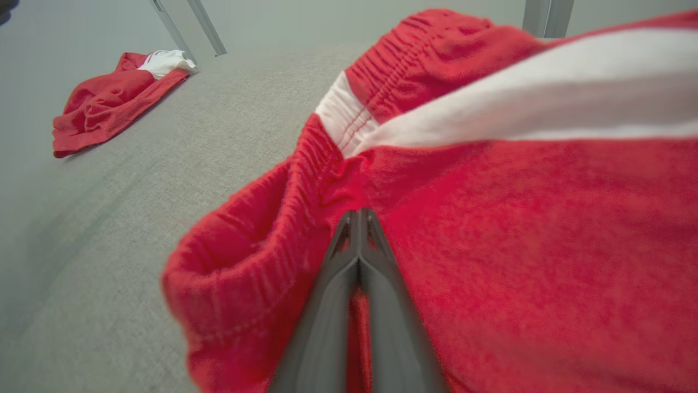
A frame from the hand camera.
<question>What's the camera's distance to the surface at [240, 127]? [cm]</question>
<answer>Depth: 22.5 cm.</answer>
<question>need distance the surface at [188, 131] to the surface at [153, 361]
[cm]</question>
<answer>I get 20.3 cm.</answer>
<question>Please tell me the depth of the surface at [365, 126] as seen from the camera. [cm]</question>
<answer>Maybe 12.3 cm.</answer>
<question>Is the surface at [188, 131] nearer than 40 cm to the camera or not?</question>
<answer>Yes.</answer>
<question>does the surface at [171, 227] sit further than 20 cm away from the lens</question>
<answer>No.</answer>
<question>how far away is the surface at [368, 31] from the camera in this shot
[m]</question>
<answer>Roughly 0.626 m.</answer>
